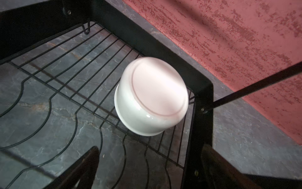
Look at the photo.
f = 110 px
If I want the fingers aimed exactly at the smooth white bowl located at column 152, row 97, how do I shift them without going forward? Reply in plain English.
Shift it 0.005 m right and 0.023 m up.
Measured only along the gripper's pointing direction, how far away from the fingertips is the smooth white bowl located at column 152, row 97? Reply in plain English.
0.053 m.
